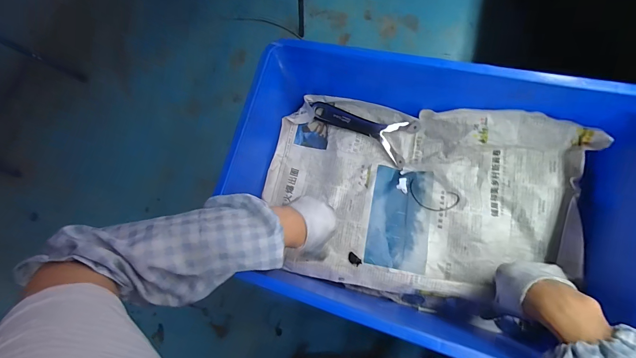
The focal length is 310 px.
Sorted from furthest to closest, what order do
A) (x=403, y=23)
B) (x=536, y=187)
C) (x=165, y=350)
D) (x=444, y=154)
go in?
(x=403, y=23), (x=165, y=350), (x=444, y=154), (x=536, y=187)

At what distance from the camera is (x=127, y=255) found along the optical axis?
0.311 m

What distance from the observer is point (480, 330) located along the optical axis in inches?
19.53

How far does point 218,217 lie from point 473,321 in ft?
1.420

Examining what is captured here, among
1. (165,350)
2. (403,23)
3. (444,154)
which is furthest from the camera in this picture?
(403,23)

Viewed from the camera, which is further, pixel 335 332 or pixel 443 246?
pixel 335 332

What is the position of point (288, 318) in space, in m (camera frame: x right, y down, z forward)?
(-0.106, 0.500, 1.112)

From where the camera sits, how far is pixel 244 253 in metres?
0.349

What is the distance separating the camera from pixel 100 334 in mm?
240

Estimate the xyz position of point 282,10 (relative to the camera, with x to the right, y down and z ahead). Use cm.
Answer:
(-19.7, -92.4, 169.4)

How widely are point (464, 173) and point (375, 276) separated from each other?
0.230 m

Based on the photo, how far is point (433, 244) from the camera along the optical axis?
0.503 meters

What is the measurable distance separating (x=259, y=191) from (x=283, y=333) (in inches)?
31.01

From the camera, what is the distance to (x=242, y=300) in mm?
1097

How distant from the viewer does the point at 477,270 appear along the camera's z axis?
0.476 metres

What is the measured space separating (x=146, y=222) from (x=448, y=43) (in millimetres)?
1350

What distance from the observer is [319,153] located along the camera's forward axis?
1.916 ft

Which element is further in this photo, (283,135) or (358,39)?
(358,39)

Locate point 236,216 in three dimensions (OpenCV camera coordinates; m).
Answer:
(-0.101, 0.046, 0.380)

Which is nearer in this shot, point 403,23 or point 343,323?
point 343,323

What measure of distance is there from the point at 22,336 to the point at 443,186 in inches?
20.83

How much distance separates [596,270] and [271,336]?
3.212 ft

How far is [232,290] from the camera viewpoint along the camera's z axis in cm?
108.9
